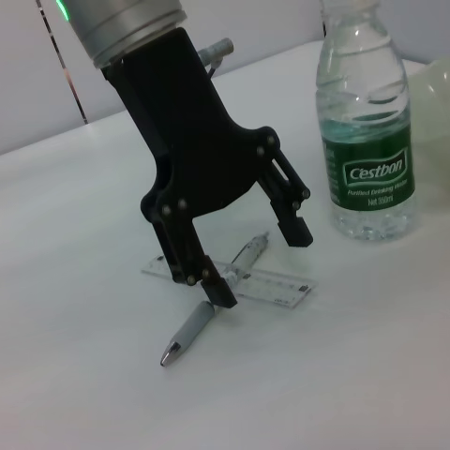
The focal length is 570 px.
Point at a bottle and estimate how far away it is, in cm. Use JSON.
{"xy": [367, 151], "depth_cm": 36.7}
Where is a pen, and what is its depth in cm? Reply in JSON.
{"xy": [208, 314], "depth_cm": 37.8}
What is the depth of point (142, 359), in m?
0.37
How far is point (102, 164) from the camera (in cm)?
68.2
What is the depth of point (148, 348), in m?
0.37
